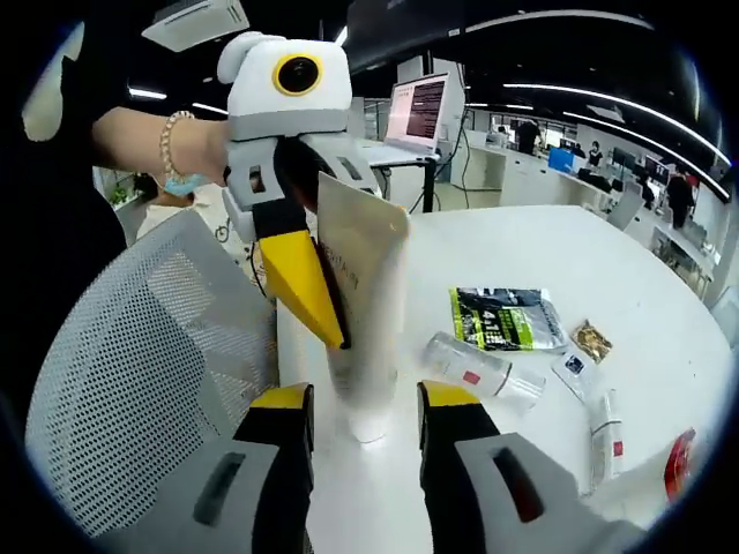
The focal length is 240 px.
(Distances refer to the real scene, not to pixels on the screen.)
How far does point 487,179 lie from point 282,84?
13.084 feet

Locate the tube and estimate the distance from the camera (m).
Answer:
(367,266), 0.069 m

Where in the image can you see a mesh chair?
[150, 346]

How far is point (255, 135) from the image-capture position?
0.12 metres

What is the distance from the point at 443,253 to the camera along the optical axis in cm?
41.3

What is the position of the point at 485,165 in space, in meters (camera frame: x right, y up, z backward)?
(1.822, 1.708, -3.111)

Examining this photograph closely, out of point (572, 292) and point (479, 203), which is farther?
point (479, 203)

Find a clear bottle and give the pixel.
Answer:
(479, 367)

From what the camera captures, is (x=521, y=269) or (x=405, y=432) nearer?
(x=405, y=432)

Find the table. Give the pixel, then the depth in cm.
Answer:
(554, 247), 42.3 cm

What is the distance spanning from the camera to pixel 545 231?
493 millimetres

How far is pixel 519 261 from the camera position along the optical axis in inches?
15.04

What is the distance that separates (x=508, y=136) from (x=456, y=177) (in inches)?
61.60

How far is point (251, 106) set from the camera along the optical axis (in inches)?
3.92

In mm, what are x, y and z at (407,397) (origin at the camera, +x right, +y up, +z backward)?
(38, -109, -202)

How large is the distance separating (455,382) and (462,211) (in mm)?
498

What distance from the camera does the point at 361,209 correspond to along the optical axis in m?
0.07

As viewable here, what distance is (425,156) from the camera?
1.813 ft

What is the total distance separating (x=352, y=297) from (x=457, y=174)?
12.876 ft

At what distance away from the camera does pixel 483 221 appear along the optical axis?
53.6 cm

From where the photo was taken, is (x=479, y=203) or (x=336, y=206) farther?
(x=479, y=203)
